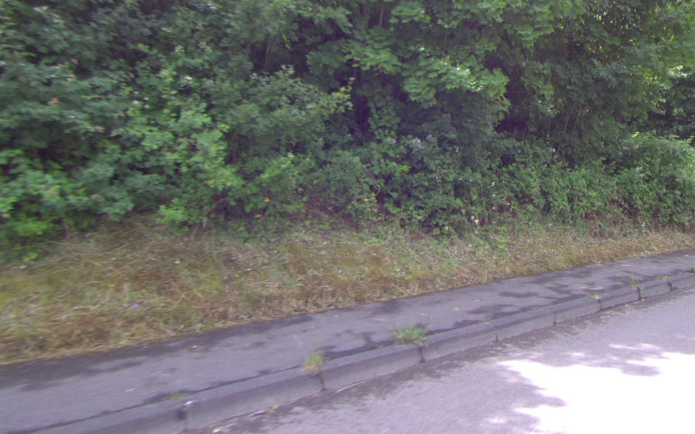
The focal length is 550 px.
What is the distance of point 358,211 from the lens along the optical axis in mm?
7609

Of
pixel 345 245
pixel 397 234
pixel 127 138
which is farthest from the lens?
pixel 397 234

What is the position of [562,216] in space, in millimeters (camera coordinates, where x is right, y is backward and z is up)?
(4070, -10130, 5)

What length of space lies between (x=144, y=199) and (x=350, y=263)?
7.89 ft

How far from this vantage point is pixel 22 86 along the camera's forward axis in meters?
5.03

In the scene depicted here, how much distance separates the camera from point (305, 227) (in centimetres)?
719

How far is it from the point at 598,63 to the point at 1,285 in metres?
10.3

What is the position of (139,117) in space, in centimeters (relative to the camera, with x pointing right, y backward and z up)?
(-209, -569, 97)

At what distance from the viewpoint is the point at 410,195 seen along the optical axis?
8428 mm

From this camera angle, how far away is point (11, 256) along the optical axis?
525 centimetres

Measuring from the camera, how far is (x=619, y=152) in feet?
39.4

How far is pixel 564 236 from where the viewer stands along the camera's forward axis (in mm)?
9647

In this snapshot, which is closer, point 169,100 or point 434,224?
point 169,100

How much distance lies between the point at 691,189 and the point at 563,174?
3.70 m

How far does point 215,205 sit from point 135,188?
839 millimetres

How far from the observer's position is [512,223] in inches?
373

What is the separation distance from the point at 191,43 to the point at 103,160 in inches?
65.8

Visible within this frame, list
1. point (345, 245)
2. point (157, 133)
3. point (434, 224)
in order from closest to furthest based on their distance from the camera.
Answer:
point (157, 133) → point (345, 245) → point (434, 224)

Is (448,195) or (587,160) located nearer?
(448,195)

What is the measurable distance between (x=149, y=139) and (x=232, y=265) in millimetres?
1525

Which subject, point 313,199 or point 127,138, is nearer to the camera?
point 127,138

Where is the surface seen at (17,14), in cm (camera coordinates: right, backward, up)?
(-317, -548, 190)

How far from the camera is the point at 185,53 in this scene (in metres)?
6.26
